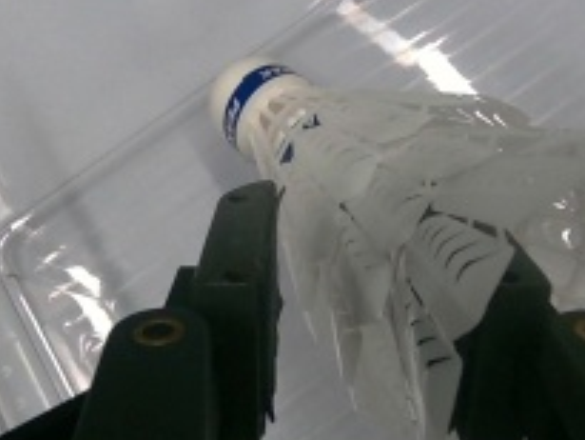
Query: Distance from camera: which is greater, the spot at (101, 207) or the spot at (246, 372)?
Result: the spot at (101, 207)
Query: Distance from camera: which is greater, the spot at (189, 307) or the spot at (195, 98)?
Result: the spot at (195, 98)
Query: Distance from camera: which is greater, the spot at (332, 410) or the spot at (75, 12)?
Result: the spot at (75, 12)
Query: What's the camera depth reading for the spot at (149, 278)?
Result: 0.179 meters
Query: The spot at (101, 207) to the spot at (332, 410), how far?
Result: 0.091 meters
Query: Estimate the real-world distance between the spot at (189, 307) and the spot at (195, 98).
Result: 0.128 meters
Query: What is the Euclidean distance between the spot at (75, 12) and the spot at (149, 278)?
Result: 0.101 meters
